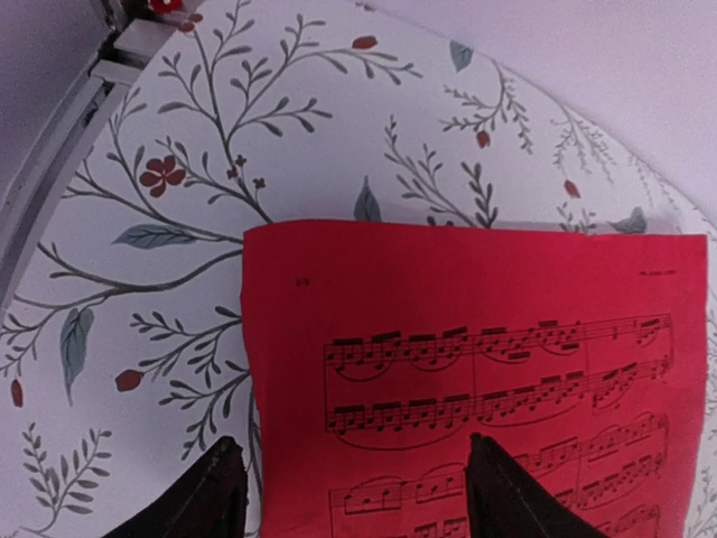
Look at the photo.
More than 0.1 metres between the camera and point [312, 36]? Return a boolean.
True
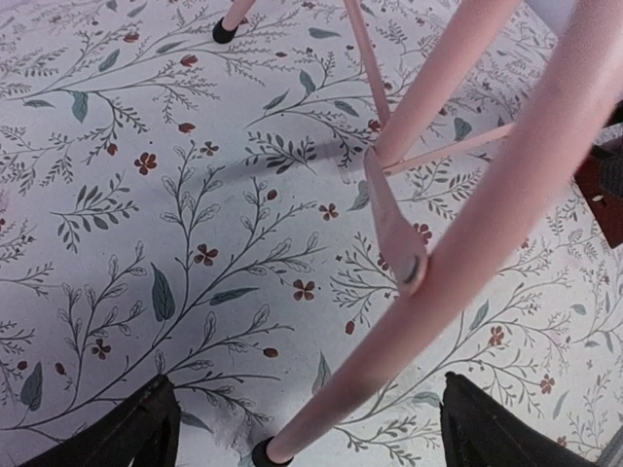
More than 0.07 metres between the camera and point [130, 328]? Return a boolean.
True
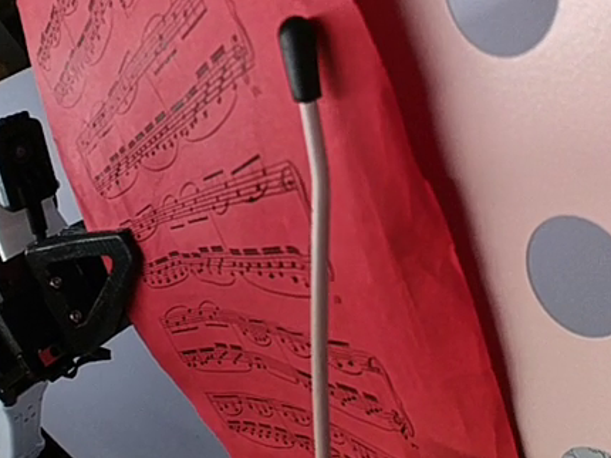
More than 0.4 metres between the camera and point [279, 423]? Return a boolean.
False
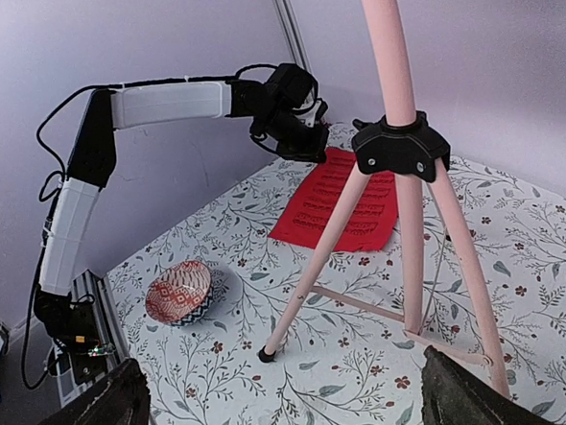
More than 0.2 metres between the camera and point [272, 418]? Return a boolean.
True
